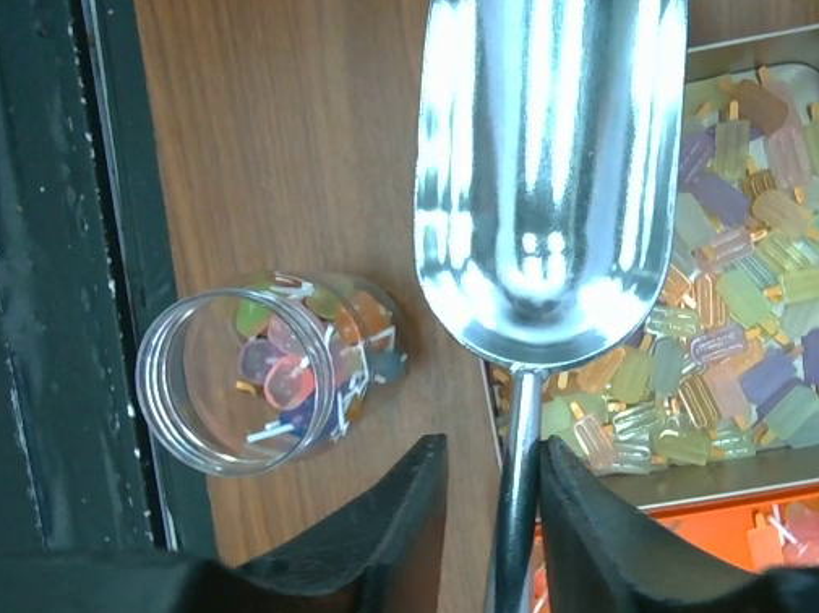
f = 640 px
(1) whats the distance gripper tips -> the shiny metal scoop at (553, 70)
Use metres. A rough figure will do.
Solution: 0.08
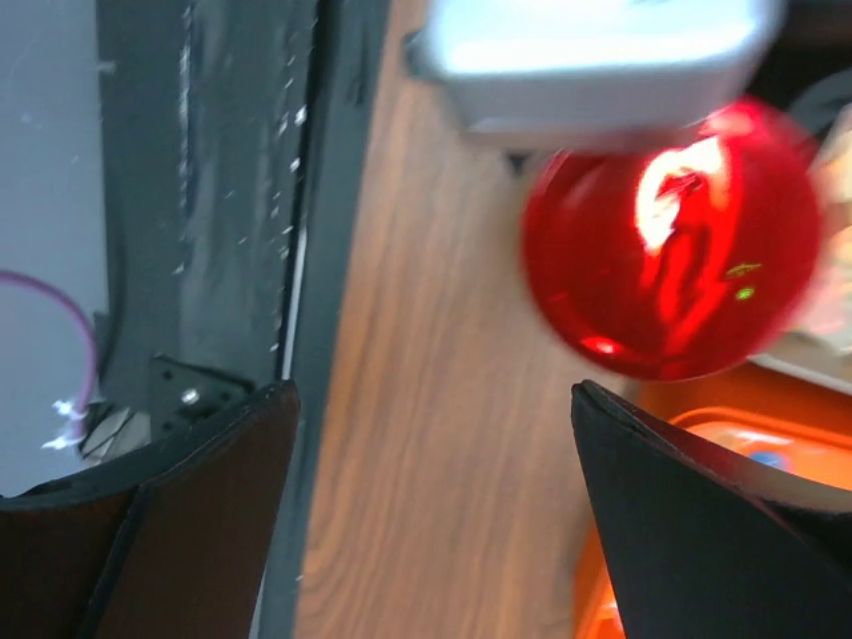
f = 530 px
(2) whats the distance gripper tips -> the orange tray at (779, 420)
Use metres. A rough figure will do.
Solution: 0.14
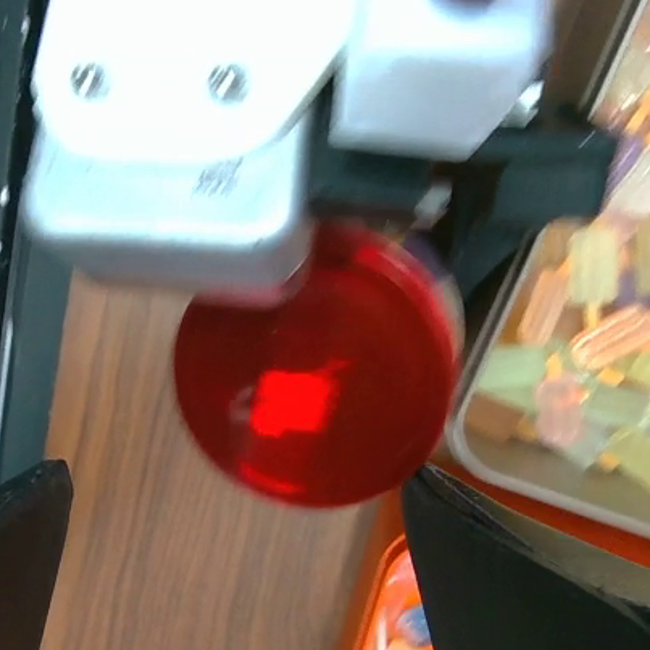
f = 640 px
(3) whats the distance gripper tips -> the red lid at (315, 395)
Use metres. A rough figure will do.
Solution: 0.03
